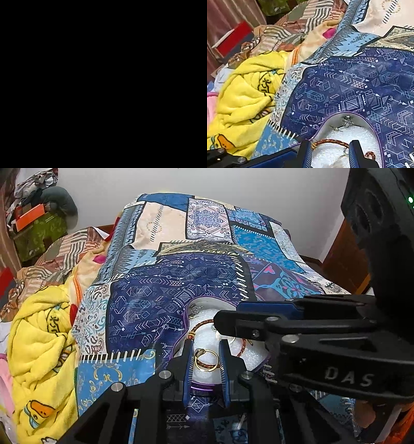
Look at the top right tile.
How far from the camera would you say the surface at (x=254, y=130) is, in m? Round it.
0.38
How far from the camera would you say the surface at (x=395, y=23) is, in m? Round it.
0.38
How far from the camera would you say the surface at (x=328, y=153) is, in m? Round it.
0.15
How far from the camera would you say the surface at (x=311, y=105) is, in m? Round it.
0.23
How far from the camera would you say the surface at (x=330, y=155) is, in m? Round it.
0.15
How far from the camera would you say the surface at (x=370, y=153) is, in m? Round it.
0.14
